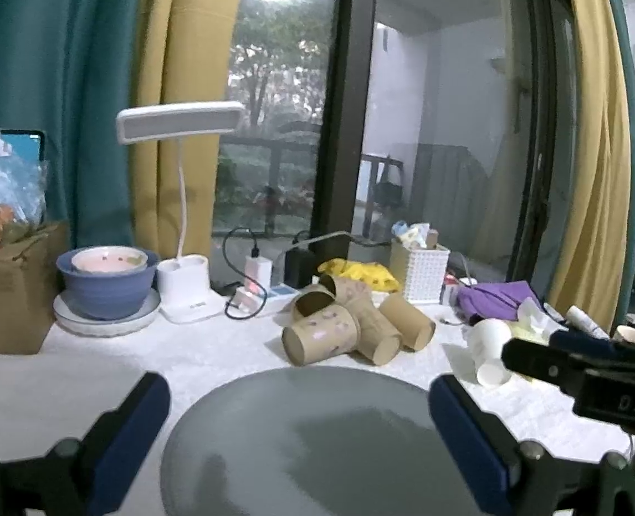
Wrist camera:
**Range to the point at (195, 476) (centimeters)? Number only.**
22.0

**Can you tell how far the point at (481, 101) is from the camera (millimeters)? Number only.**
927

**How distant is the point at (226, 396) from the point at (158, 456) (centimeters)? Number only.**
11.3

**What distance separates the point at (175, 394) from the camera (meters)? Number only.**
0.322

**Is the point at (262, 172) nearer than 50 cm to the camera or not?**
no

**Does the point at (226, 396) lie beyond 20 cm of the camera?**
yes

